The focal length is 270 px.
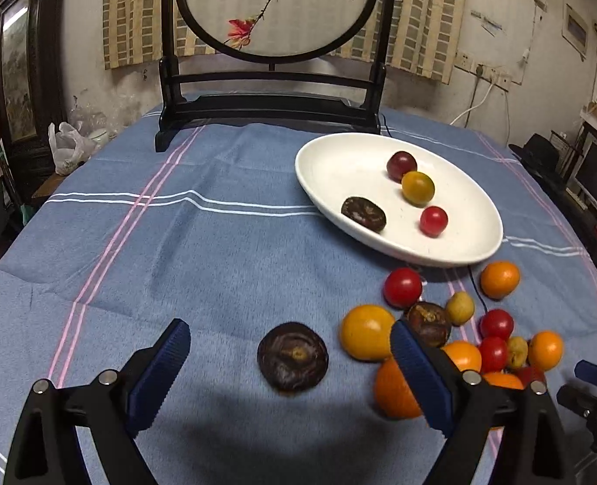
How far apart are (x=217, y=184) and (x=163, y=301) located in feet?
0.519

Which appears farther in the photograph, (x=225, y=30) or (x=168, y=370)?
(x=225, y=30)

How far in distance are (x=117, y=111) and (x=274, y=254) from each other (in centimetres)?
130.7

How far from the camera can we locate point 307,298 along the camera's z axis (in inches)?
7.72

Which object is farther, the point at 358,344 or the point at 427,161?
the point at 427,161

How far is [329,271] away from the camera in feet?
0.710

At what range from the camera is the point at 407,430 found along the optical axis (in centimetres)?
12.8

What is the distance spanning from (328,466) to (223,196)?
0.260 meters

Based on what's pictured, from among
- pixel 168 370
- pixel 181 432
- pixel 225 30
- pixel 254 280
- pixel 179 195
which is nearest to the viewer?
pixel 168 370

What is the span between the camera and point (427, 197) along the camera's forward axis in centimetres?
27.8

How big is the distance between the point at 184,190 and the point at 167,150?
0.421ft

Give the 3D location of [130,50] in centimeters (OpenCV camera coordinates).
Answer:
(-67.0, -79.0, 71.5)

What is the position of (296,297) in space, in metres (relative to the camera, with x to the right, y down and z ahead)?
(-0.001, 0.041, 0.196)

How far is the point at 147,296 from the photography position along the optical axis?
17.9 centimetres

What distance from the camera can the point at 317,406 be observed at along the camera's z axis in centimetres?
14.0

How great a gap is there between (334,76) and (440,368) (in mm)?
425

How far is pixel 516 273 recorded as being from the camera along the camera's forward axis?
19.0cm

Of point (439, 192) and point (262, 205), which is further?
point (439, 192)

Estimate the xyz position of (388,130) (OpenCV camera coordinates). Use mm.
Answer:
(185, -230, 495)

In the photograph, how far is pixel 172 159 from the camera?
1.078 ft

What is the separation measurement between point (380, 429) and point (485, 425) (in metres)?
0.110

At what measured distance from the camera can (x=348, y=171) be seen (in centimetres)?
32.9

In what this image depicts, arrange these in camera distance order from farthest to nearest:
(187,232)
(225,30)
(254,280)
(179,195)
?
1. (225,30)
2. (179,195)
3. (187,232)
4. (254,280)
